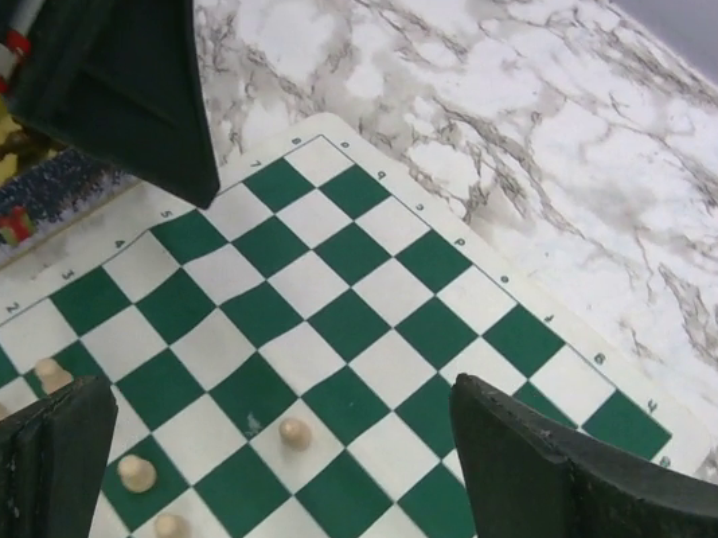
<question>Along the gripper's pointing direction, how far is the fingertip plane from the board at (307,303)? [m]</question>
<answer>About 0.153 m, forward only.</answer>
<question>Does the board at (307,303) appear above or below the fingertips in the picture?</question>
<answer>In the picture, the board at (307,303) is above the fingertips.</answer>
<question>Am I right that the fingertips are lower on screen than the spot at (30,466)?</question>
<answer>No.</answer>
